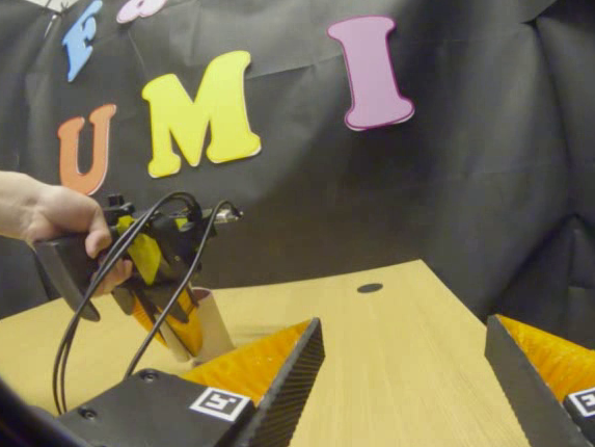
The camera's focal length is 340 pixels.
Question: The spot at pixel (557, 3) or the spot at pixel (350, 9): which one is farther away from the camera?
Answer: The spot at pixel (350, 9).

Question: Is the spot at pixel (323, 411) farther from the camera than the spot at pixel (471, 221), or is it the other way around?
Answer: The spot at pixel (471, 221).

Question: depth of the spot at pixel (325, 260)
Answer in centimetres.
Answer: Approx. 82.8 cm.

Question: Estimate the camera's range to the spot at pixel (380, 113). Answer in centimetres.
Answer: Approx. 70.4 cm.

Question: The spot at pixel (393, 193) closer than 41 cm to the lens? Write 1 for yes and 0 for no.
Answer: 0

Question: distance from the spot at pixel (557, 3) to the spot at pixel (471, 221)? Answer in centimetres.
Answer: Approx. 64.5 cm.

